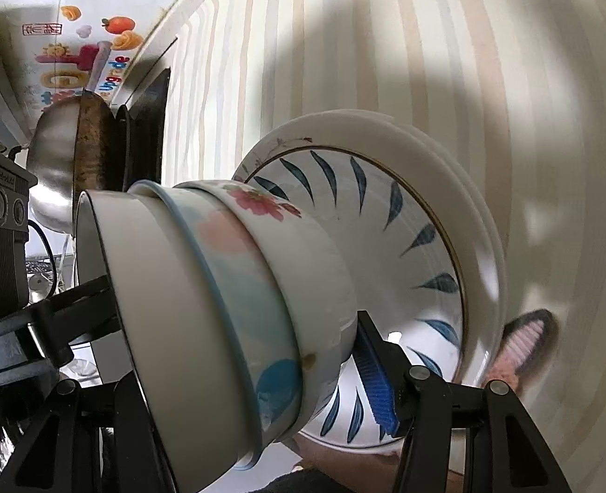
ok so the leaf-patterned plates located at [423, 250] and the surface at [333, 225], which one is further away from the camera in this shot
the surface at [333, 225]

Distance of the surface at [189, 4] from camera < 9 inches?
no

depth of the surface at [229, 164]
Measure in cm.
28.2 centimetres

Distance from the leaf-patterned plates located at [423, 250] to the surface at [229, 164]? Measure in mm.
222 millimetres

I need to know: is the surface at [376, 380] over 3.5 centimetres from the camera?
yes

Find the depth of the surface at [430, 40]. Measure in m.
0.129 metres

